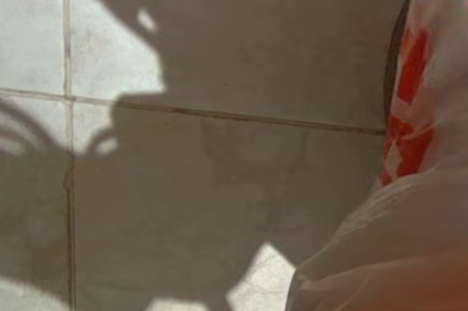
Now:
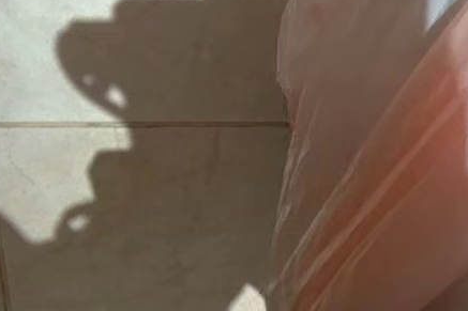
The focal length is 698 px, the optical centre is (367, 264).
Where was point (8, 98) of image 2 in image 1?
[97, 74]
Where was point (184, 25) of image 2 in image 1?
[286, 19]
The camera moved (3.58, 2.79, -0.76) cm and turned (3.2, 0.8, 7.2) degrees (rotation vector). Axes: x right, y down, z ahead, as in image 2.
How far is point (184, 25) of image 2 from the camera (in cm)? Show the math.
In image 1: (286, 19)
Lens distortion: small
Corrected for the turn = (286, 19) rotated by (-3.2, -0.8, -7.2) degrees = (250, 74)
Shift in x = 250 - 184 = 66 px
Pixels from centre = 250 - 367 = -117 px
Depth = (focal length × move right - pixels from centre × move ahead) / shift = (698 × 3.58 - (-117) × (-0.76)) / 66 = (2498.84 - 88.92) / 66 = 2409.92 / 66 = 36.5 cm
